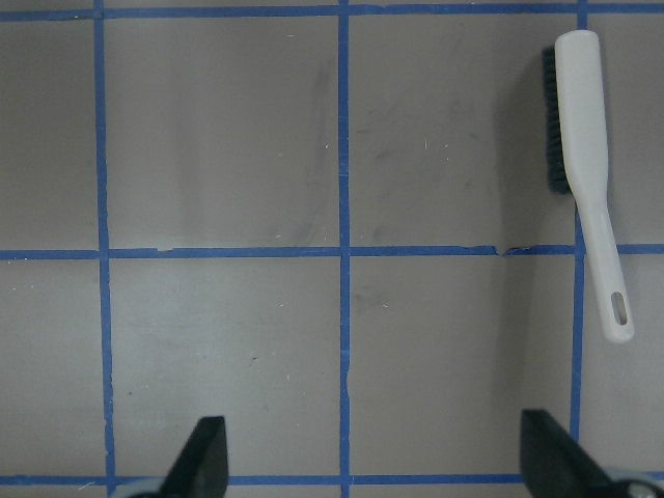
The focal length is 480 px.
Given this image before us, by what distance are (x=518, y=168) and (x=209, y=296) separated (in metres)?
0.337

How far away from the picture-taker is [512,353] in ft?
1.618

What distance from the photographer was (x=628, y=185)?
1.582 feet

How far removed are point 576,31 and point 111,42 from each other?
1.450 feet

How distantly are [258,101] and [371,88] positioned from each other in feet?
0.370

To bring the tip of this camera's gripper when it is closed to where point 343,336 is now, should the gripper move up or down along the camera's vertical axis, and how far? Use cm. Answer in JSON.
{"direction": "down", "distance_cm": 3.0}

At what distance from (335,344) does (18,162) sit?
369 millimetres

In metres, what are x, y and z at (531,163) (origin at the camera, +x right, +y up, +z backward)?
(0.198, 0.087, -0.481)

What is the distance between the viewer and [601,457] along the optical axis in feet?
1.639

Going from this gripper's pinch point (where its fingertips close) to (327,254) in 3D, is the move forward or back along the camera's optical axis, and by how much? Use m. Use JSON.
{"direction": "forward", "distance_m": 0.327}

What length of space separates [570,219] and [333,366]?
282 mm

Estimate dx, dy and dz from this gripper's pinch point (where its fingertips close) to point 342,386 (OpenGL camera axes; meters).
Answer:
(-0.002, -0.082, -0.335)

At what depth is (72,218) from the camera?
48.5 cm

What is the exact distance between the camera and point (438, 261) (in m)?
0.487

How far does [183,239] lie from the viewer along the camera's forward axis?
0.486 meters

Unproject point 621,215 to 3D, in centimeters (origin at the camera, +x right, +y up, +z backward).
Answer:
(29.1, 3.6, -48.4)

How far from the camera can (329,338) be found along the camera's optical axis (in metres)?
0.492

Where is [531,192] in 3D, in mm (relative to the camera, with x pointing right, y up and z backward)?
(199, 59, -483)

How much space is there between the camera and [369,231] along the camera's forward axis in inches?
19.13

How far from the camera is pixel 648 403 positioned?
49.6 centimetres

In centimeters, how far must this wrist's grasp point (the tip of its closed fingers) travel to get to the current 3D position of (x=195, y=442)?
5.9

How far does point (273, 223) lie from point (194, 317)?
0.126 meters
